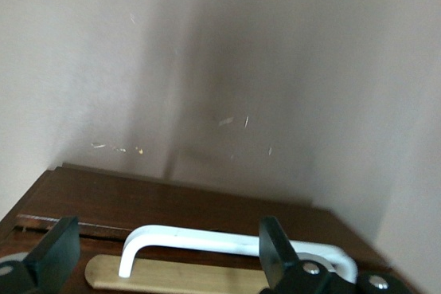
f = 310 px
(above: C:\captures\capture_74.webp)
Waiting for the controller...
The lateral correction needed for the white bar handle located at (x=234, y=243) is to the right.
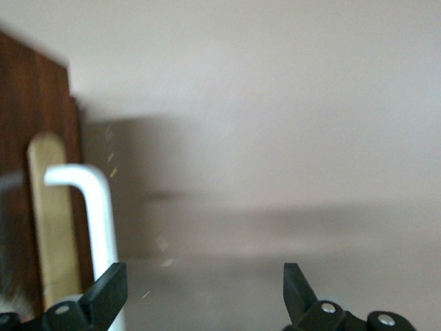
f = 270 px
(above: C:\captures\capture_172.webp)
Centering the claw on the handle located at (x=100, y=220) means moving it 6.3cm to the left and 3.1cm up.
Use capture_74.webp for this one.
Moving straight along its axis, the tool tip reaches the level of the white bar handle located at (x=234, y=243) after 3.3cm.
